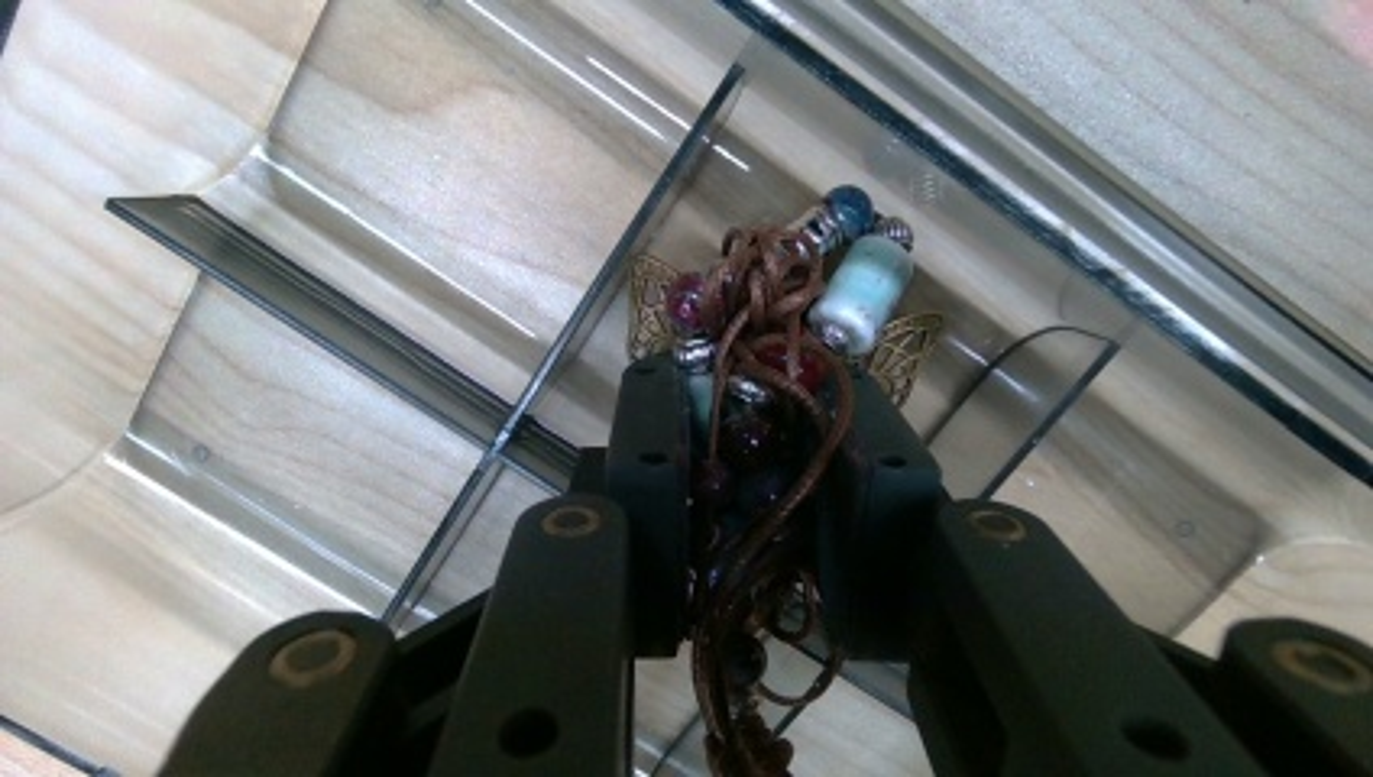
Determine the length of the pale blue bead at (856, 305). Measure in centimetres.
1.4 centimetres.
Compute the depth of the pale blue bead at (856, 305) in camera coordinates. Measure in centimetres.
Roughly 8.6 centimetres.
